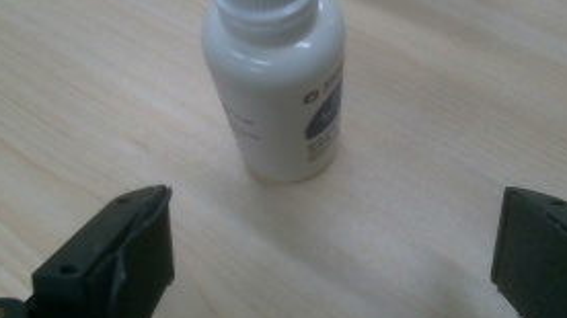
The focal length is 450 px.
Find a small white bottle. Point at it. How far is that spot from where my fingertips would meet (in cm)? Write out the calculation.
Where the fingertips would meet: pixel (326, 206), depth ≈ 11.2 cm
Small white bottle: pixel (274, 31), depth ≈ 7.9 cm
Ahead = object depth − fingertip depth = 7.9 − 11.2 = -3.3 cm
Right of the fingertips ≈ -1.2 cm
Down from the fingertips ≈ -3.3 cm
Straight-line distance = √(ahead² + right² + down²) = √((-3.3)² + (-1.2)² + (-3.3)²) = 4.8 cm
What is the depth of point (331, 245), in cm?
12.6
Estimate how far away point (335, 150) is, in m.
0.132
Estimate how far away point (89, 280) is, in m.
0.062
